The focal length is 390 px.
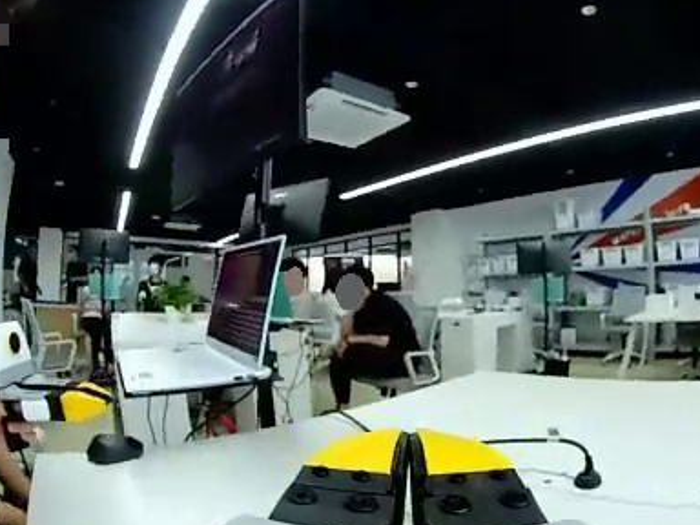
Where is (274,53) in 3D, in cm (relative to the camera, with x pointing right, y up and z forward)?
(-14.8, 37.0, 61.1)

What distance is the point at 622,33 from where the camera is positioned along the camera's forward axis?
1.97 meters

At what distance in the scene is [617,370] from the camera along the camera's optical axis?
326.1cm

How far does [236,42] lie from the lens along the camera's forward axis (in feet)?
2.35

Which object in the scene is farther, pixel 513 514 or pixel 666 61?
pixel 666 61

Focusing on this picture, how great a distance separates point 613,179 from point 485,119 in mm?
2222

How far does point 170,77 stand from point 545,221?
15.831ft

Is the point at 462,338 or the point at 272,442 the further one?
the point at 462,338

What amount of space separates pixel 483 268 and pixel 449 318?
2156 millimetres

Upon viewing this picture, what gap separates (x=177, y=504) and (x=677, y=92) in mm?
4399

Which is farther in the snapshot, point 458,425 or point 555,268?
point 555,268

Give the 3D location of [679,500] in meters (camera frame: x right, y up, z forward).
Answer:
(0.351, -0.277, 0.246)

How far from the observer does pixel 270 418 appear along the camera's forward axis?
2.694 ft

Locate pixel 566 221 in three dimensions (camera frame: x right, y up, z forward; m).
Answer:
(2.885, 0.556, 4.573)

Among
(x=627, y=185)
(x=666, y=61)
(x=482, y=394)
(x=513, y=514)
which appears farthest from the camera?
(x=627, y=185)

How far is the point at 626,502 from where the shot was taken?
28.7cm

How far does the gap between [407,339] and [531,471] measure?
2.15 metres

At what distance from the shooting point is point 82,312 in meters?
3.76

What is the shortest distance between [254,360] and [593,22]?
2.98 meters

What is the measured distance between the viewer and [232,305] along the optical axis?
80.8 cm

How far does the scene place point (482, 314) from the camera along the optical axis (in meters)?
3.39

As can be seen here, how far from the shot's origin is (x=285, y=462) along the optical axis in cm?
52.8

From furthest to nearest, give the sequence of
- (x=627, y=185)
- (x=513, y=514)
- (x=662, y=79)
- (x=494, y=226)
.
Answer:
1. (x=494, y=226)
2. (x=627, y=185)
3. (x=662, y=79)
4. (x=513, y=514)
